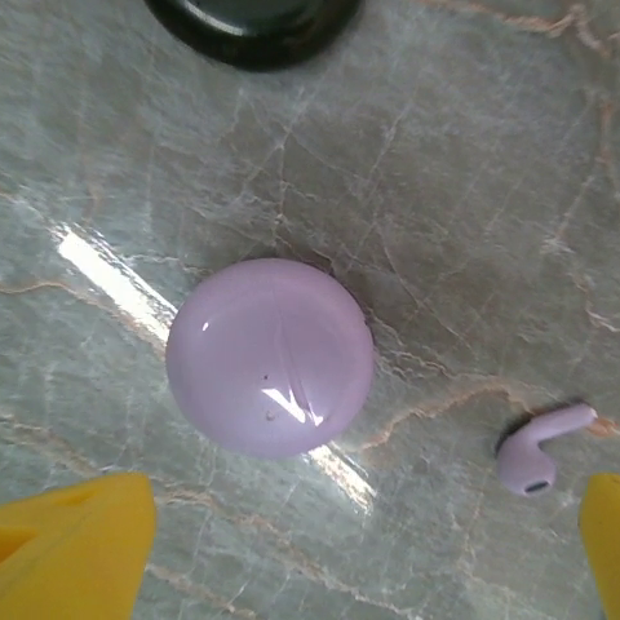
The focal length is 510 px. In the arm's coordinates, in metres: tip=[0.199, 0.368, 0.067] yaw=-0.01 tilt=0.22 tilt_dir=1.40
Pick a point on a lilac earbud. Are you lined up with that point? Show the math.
Lilac earbud: at (525, 468)
Spot straight below the gripper: (362, 421)
Error right in the picture ~ 0.043 m
Error up in the picture ~ -0.017 m
Picture right, in the arm's axes = (cos(yaw), sin(yaw)) = (cos(-0.01), sin(-0.01)) = (1.000, -0.010)
Picture up, in the arm's axes = (-sin(yaw), cos(yaw)) = (0.010, 1.000)
Move = error right * picture right + error up * picture up = 0.043 * (1.000, -0.010) + (-0.017) * (0.010, 1.000) = (0.043, -0.017) m
Goal = tip + move = (0.199, 0.368) + (0.043, -0.017) = (0.242, 0.351) m
Distance to move = sqrt(0.043**2 + (-0.017)**2) = 0.046 m
Lined up (within 0.02 m)? 0.046 >= 0.02, so no
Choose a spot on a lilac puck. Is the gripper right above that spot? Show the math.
Lilac puck: at (270, 361)
Spot straight below the gripper: (362, 421)
Error right in the picture ~ -0.021 m
Error up in the picture ~ 0.018 m
Picture right, in the arm's axes = (cos(yaw), sin(yaw)) = (cos(-0.01), sin(-0.01)) = (1.000, -0.010)
Picture up, in the arm's axes = (-sin(yaw), cos(yaw)) = (0.010, 1.000)
Move = error right * picture right + error up * picture up = -0.021 * (1.000, -0.010) + 0.018 * (0.010, 1.000) = (-0.021, 0.018) m
Goal = tip + move = (0.199, 0.368) + (-0.021, 0.018) = (0.178, 0.386) m
Distance to move = sqrt((-0.021)**2 + 0.018**2) = 0.028 m
Lined up (within 0.02 m)? 0.028 >= 0.02, so no
